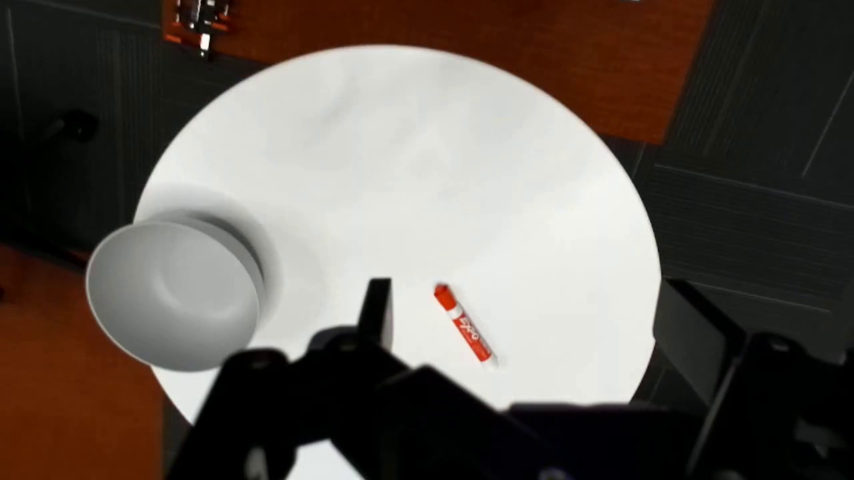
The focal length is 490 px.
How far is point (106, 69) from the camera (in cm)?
115.9
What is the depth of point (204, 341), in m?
0.539
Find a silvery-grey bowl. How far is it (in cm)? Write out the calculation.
Pixel: (175, 294)
Endpoints: (88, 302), (264, 289)
Apparent size = √((264 − 88)² + (302 − 289)²) = 176 px
Real size ≈ 18.1 cm
Depth = focal length × real size / apparent size = 490 × 18.1 / 176 = 50.4 cm
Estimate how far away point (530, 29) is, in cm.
109.4
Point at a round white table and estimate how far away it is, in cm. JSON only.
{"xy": [400, 134], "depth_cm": 48.3}
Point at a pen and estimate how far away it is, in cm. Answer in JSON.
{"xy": [464, 327], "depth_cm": 55.5}
